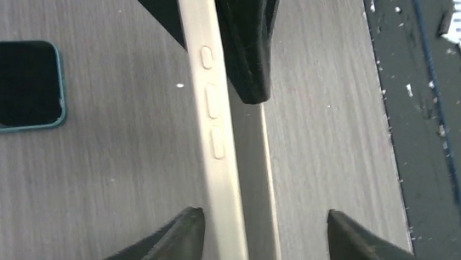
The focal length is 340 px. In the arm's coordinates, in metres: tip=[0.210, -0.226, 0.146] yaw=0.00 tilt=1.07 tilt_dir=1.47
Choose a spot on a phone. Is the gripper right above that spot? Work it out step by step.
Phone: at (31, 72)
Where the gripper would land: (265, 218)
Error right in the image ≈ -0.164 m
Error up in the image ≈ 0.116 m
Image right, in the arm's axes = (cos(yaw), sin(yaw)) = (cos(0.00), sin(0.00)) = (1.000, 0.000)
Image up, in the arm's axes = (-sin(yaw), cos(yaw)) = (0.000, 1.000)
Move = error right × image right + error up × image up = -0.164 × (1.000, 0.000) + 0.116 × (0.000, 1.000) = (-0.164, 0.116) m
Goal = tip + move = (0.210, -0.226) + (-0.164, 0.116) = (0.046, -0.110) m
Distance to move = √((-0.164)² + 0.116²) = 0.201 m
Lined up (within 0.02 m)? 0.201 ≥ 0.02, so no
